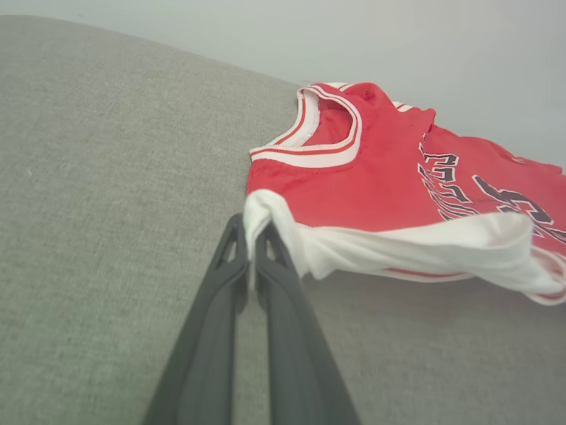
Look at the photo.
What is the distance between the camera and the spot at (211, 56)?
0.527 metres

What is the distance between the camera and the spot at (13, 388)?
0.114 metres

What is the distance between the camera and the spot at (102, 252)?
0.159 metres

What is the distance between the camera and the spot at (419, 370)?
0.180 metres

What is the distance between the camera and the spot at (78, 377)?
0.124 metres

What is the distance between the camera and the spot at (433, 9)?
0.472 metres

